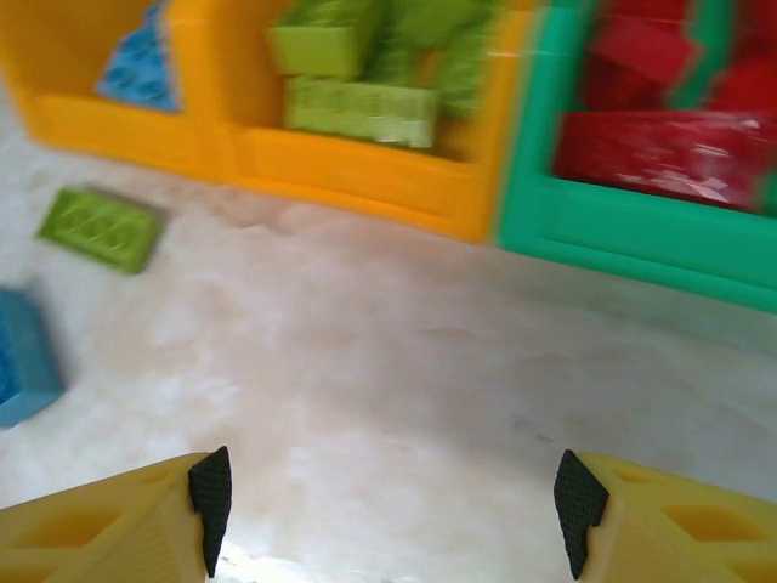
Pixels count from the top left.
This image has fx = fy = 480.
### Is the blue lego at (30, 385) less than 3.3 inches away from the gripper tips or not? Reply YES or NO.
NO.

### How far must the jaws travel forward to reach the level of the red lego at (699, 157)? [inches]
3.4 inches.

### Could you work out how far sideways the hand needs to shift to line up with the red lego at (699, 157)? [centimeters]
9.9 centimeters to the right.

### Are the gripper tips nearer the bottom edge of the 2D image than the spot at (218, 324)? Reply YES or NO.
YES.

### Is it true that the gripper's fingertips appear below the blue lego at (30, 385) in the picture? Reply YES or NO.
YES.

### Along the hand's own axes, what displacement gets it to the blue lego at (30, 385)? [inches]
6.5 inches to the left, 2.3 inches down, 4.3 inches forward.

